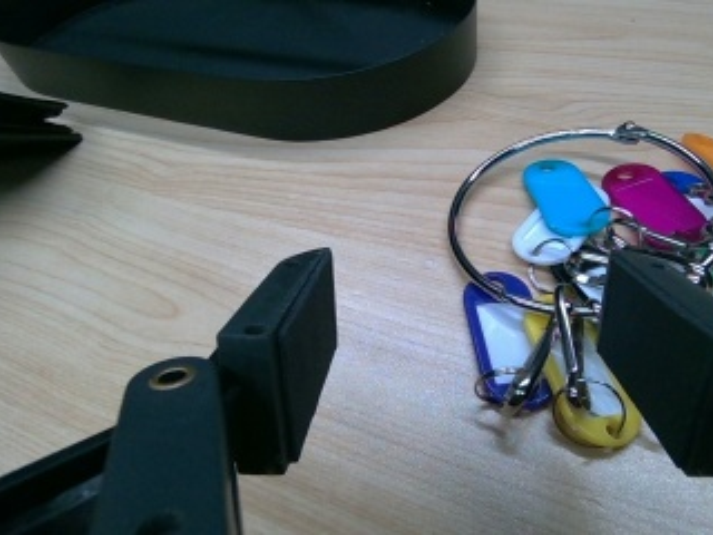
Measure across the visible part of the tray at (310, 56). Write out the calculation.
Physical size ≈ 24.2 cm
Edges: (14, 70), (471, 70)
Size in the image = 471 - 14 = 457 px
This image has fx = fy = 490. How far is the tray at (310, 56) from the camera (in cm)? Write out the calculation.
Depth = focal length · physical size / size in the image = 490 · 24.2 / 457 = 25.9 cm
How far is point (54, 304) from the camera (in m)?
0.168
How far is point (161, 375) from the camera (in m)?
0.066
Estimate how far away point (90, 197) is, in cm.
20.6
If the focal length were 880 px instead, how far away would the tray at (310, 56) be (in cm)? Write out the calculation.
Depth = focal length · physical size / size in the image = 880 · 24.2 / 457 = 46.6 cm
